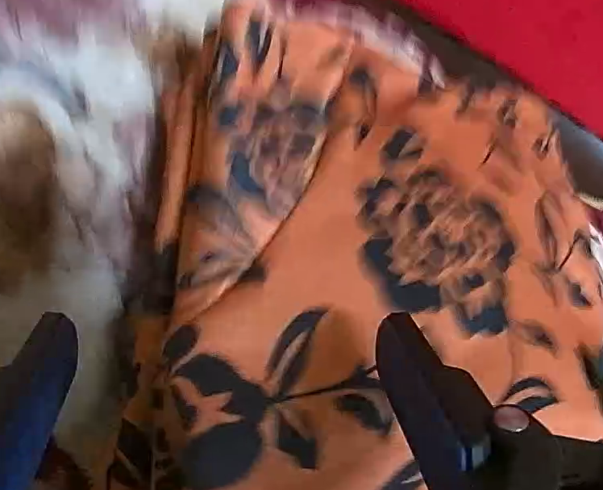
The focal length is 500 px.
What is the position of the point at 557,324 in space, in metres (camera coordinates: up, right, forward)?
(-0.038, 0.115, 0.197)

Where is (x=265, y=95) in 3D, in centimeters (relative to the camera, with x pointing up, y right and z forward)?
(5.9, -1.4, 18.8)

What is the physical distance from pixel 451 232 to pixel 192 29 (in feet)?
0.591

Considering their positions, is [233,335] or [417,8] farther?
[417,8]

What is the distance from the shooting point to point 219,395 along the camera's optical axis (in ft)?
0.416

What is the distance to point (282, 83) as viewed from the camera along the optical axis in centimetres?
19.6

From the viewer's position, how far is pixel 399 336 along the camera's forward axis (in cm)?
11.0

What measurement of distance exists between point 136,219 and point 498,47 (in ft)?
1.438

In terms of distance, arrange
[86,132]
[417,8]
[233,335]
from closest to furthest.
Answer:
[233,335], [86,132], [417,8]

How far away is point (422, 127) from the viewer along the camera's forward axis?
22.0 cm

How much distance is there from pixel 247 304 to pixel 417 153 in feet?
0.354

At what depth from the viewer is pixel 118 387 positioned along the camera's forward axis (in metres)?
0.152

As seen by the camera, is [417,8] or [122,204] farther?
[417,8]

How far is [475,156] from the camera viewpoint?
8.87 inches

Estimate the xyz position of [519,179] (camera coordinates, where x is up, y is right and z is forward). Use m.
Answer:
(0.030, 0.113, 0.234)

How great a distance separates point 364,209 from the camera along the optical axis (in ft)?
0.595

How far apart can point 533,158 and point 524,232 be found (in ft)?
0.212

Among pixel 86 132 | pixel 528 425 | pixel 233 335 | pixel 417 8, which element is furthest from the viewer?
pixel 417 8

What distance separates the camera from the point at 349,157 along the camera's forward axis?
0.193 meters

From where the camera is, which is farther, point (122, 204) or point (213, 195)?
point (122, 204)

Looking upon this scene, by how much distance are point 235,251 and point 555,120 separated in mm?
517

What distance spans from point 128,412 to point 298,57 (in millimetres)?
159

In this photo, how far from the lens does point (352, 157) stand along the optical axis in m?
0.194
